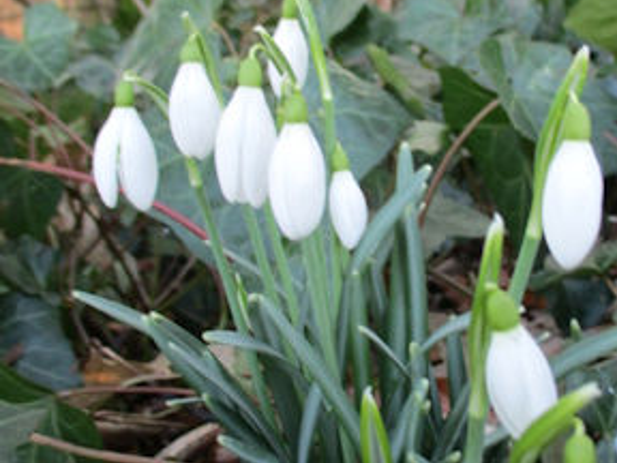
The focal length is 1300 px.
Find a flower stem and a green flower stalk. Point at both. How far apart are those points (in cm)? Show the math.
Flower stem: pixel (217, 249), depth ~ 21.5 cm
Green flower stalk: pixel (543, 168), depth ~ 18.0 cm
Offset in the image plane ~ 5.2 cm
Depth offset = 21.5 - 18.0 = 3.5 cm
Total distance = sqrt(offset in the image plane**2 + depth offset**2) = sqrt(5.2**2 + 3.5**2) = 6.3 cm
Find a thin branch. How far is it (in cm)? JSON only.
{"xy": [140, 459], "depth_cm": 23.6}
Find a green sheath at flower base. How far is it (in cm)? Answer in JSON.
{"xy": [581, 459], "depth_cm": 15.2}
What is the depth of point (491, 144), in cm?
30.6
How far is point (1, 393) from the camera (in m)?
0.241
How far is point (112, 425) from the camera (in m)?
0.284
